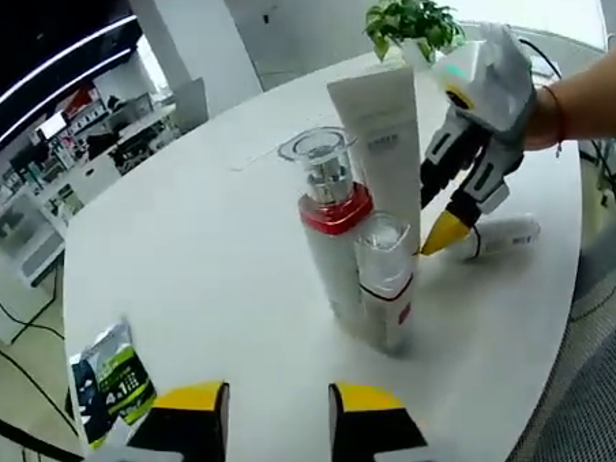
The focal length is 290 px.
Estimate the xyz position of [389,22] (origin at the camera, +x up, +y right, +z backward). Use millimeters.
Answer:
(762, 324, -821)

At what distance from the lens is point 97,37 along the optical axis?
340.4 cm

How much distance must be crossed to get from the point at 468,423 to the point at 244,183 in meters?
0.489

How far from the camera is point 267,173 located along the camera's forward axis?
1.702ft

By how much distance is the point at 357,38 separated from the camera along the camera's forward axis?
2419 mm

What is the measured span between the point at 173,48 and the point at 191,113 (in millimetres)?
1032

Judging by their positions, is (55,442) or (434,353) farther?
(55,442)

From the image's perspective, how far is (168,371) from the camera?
0.807 feet

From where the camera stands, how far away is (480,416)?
15.2 cm

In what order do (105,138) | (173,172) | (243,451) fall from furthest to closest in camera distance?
(105,138) > (173,172) > (243,451)

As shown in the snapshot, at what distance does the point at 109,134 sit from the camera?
1909mm

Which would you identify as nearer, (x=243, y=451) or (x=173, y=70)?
(x=243, y=451)

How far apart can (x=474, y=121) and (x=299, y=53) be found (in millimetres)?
3451

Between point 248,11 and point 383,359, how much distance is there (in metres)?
4.099

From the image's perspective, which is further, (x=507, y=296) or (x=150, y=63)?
(x=150, y=63)

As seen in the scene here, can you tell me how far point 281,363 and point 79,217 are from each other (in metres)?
0.922

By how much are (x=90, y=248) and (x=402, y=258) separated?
0.664 metres

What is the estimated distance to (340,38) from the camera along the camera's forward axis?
2.541 m

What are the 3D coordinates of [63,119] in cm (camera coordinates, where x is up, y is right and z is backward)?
(209.8, -409.0, -334.7)

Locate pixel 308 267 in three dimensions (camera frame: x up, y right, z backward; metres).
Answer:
(-0.040, 0.001, -0.313)

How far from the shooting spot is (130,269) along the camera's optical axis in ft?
1.334

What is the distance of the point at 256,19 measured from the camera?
9.673ft

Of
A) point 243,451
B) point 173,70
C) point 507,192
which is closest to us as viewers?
point 243,451
